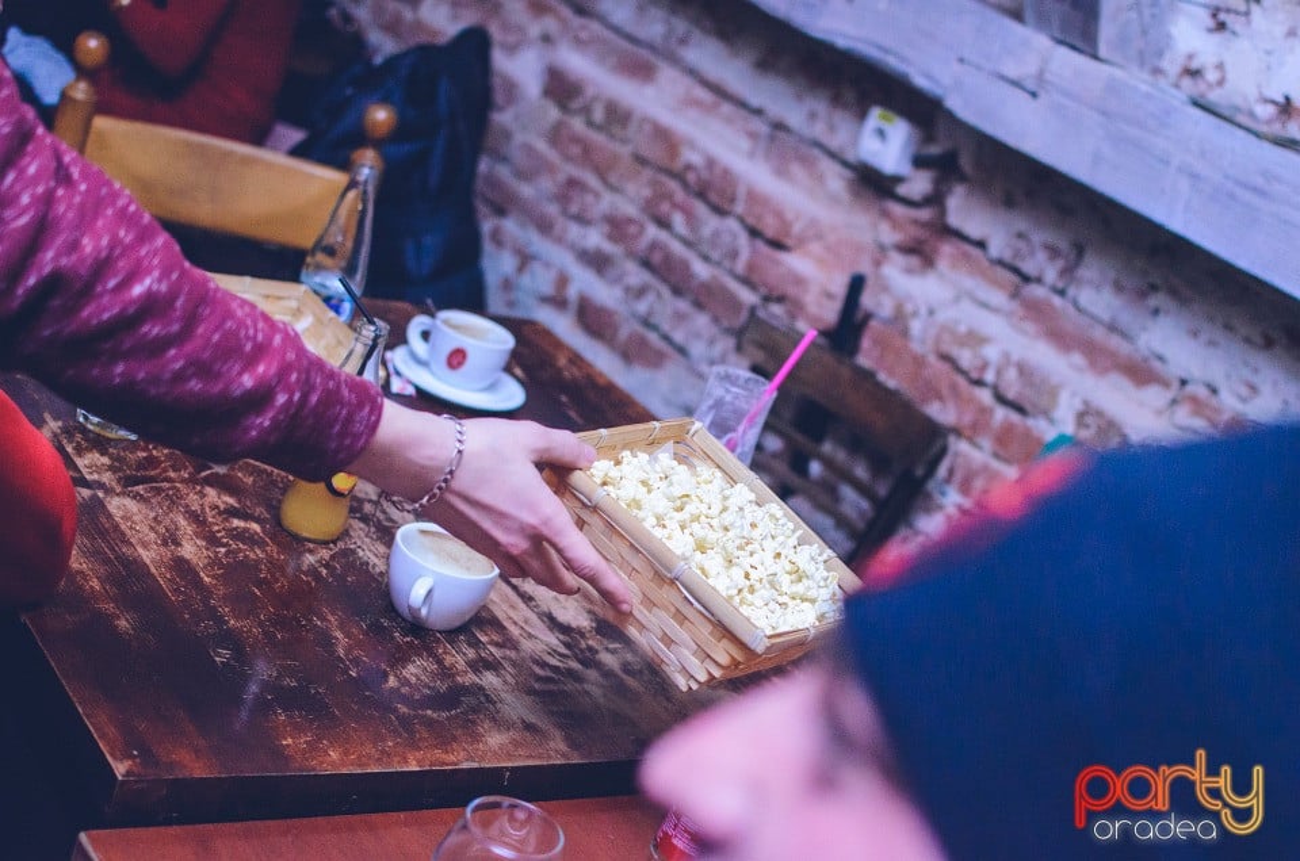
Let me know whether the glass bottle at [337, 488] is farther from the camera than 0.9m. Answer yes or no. yes
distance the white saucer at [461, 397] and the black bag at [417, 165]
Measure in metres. roughly 0.84m
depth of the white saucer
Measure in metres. roughly 1.69m
